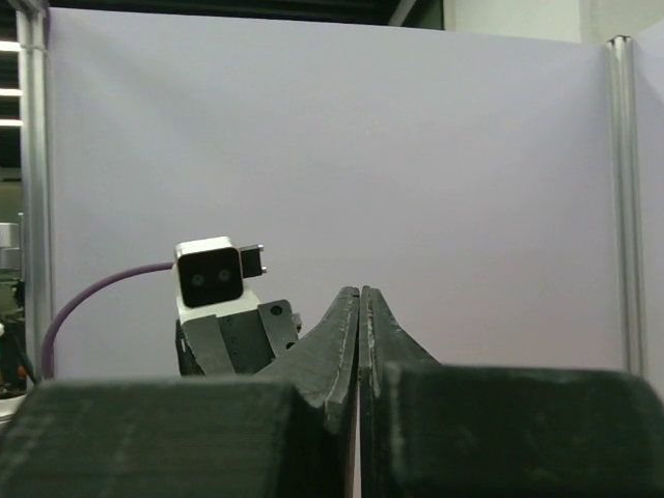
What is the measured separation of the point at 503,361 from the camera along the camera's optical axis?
31.57 inches

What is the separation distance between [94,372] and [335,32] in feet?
2.255

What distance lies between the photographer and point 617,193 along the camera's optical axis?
833 mm

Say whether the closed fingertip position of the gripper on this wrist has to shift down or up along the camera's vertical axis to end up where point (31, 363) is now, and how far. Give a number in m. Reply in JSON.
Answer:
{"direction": "down", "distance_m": 0.151}

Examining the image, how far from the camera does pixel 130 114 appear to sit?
0.728 meters

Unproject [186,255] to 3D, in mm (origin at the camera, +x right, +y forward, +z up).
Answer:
(-97, 306, -5)

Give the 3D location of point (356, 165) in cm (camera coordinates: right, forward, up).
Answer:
(4.4, 77.3, 14.5)

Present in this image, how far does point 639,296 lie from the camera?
81.8 cm

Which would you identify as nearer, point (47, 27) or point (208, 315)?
point (208, 315)

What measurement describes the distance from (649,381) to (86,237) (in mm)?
1024

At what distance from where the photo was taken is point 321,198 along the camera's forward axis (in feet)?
2.506

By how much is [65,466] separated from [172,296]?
0.743 meters

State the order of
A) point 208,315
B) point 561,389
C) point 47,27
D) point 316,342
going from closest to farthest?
1. point 561,389
2. point 316,342
3. point 208,315
4. point 47,27

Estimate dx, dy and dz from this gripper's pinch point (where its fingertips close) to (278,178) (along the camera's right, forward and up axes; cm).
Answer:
(-9.2, 60.6, 13.5)

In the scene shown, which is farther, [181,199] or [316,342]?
[181,199]

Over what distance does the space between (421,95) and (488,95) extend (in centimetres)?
13.1

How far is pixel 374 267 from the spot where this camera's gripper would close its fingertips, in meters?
0.628

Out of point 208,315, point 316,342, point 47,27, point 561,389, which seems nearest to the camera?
point 561,389

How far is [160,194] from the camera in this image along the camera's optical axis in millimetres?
731

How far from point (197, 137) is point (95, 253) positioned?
242mm

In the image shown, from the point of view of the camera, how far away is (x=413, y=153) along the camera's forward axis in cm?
78.7

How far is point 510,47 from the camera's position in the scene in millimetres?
819

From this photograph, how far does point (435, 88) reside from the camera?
0.796m

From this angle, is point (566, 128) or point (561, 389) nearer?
point (561, 389)

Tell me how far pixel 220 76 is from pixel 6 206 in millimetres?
4838

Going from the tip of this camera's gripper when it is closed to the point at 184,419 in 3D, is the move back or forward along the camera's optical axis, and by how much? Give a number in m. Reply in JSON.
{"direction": "back", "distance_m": 0.116}

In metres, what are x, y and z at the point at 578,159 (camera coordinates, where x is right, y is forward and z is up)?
(0.479, 0.831, 0.174)
